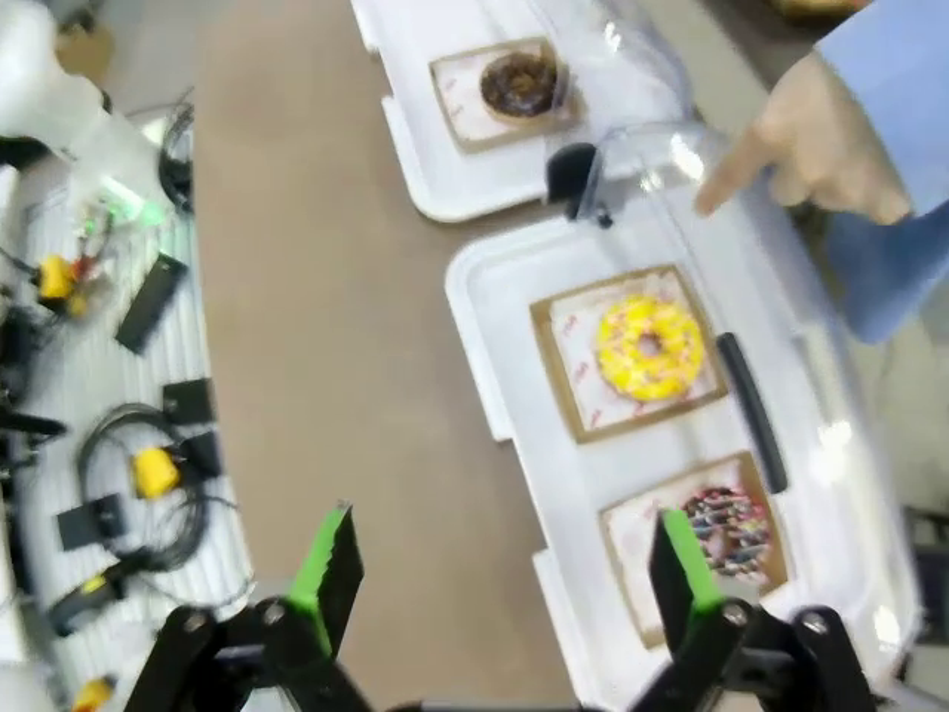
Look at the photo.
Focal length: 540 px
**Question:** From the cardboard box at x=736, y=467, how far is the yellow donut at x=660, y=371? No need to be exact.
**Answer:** 11 centimetres

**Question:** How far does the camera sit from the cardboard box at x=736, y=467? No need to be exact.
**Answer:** 43 centimetres

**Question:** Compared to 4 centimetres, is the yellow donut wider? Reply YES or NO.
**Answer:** YES

